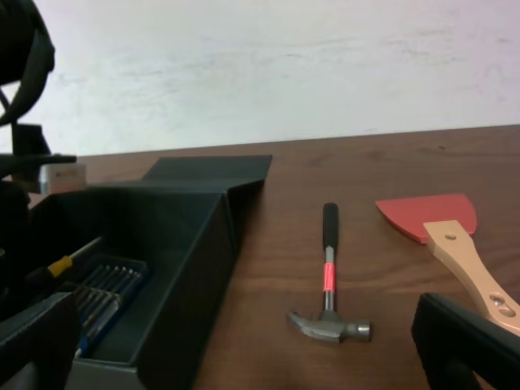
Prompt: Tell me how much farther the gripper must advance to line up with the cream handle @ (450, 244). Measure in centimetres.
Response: 20.2 cm more.

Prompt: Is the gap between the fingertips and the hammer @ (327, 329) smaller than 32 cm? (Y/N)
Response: Y

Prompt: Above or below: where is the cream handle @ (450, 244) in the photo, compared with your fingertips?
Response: The cream handle @ (450, 244) appears above the fingertips in the photo.

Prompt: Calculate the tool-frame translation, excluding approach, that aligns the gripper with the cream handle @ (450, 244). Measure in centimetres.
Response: It's 18.8 cm right and 10.5 cm down.

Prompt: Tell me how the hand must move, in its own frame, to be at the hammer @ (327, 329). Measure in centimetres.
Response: Shift 6.3 cm right, 13.5 cm down and 12.9 cm forward.

